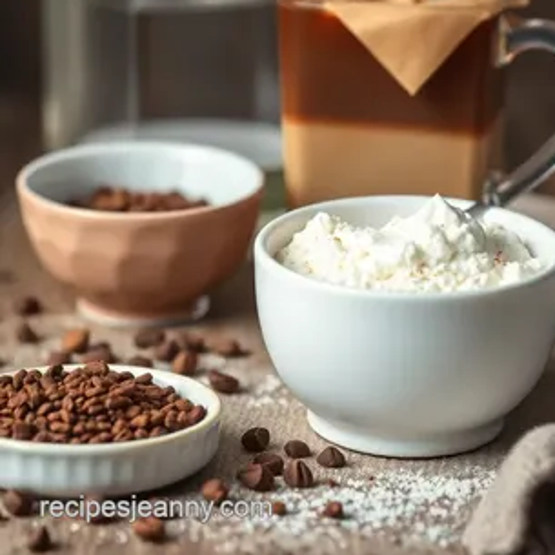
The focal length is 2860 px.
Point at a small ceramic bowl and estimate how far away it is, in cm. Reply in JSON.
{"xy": [408, 341], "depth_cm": 95.3}
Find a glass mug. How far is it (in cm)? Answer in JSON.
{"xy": [421, 124], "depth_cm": 109.1}
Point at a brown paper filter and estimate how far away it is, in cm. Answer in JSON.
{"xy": [408, 11], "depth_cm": 107.1}
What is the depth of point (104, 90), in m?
1.292
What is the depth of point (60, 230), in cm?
108.8
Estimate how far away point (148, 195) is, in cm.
113.1
